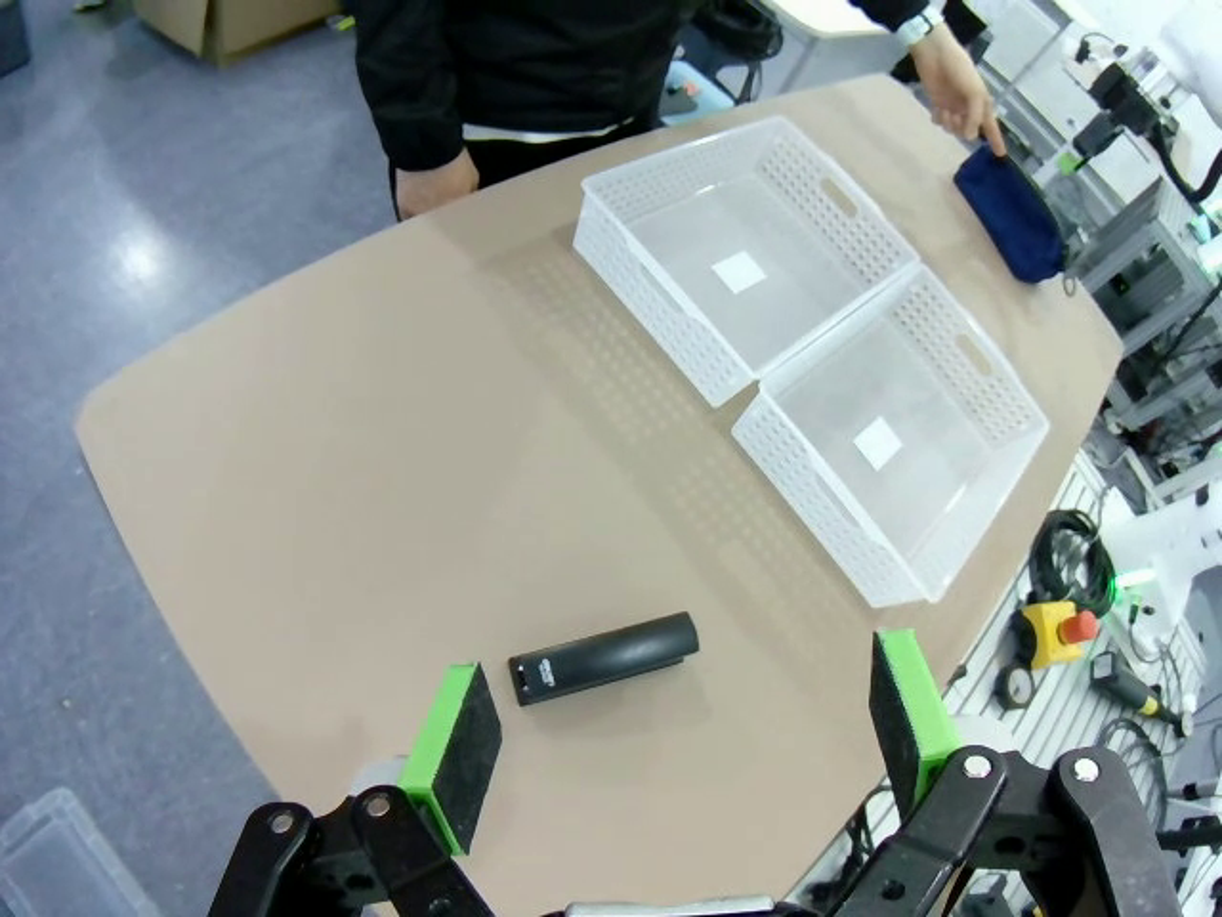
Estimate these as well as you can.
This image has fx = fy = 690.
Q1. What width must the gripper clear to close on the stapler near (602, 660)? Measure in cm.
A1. 3.1

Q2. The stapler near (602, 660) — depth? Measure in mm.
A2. 416

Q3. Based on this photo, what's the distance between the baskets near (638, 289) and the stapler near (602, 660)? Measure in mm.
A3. 295

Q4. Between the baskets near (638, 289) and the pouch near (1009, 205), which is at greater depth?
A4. pouch

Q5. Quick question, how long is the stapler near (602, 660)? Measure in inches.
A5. 4.7

